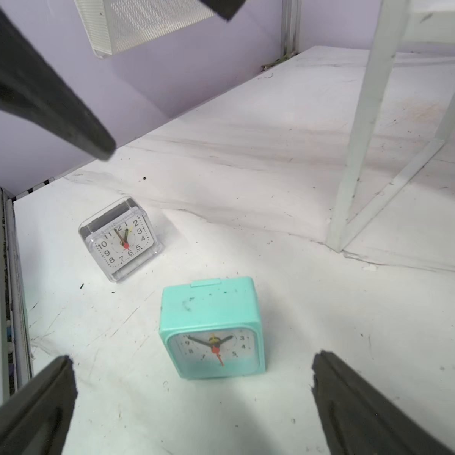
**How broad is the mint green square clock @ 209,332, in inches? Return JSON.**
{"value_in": 2.3}

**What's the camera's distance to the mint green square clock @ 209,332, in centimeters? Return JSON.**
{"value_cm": 14.6}

